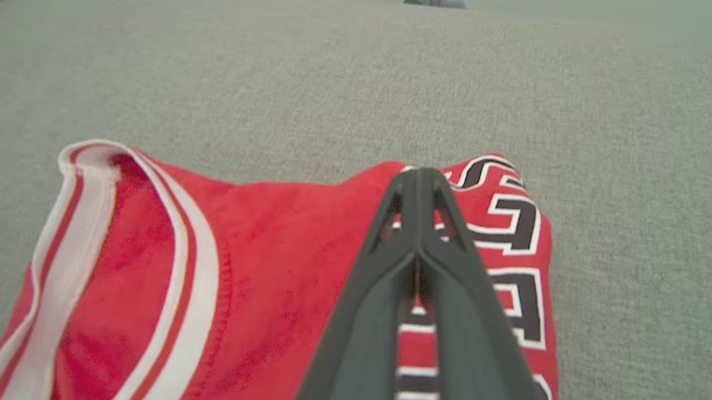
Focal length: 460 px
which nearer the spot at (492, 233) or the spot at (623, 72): the spot at (492, 233)
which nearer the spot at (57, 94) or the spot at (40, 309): the spot at (40, 309)
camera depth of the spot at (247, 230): 20.5 cm
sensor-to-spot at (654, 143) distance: 24.8 cm
